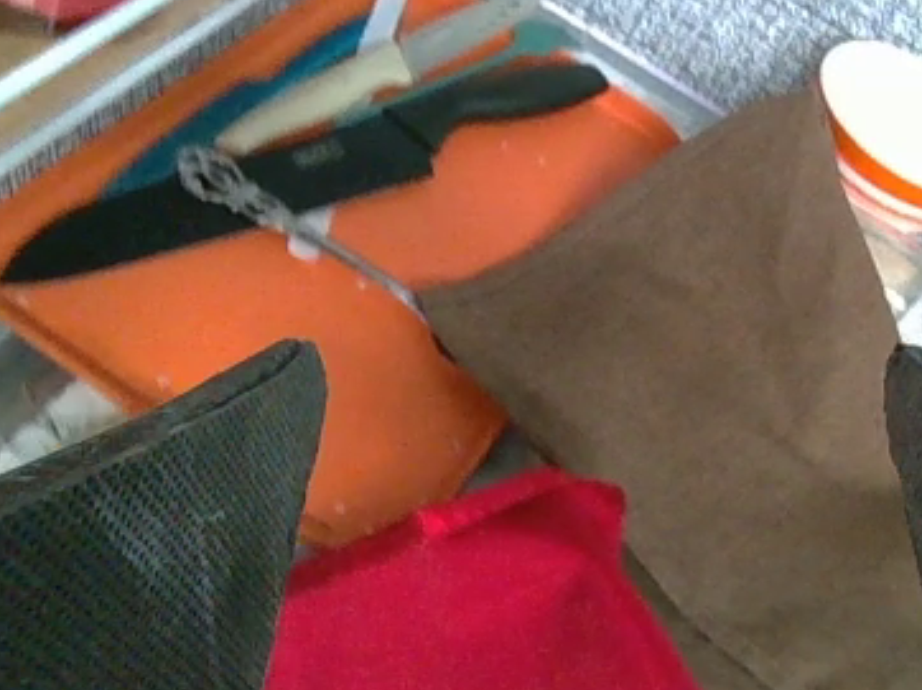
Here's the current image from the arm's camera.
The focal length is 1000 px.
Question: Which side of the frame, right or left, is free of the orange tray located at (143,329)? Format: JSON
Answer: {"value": "right"}

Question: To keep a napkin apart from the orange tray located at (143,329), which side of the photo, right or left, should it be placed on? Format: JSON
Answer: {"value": "right"}

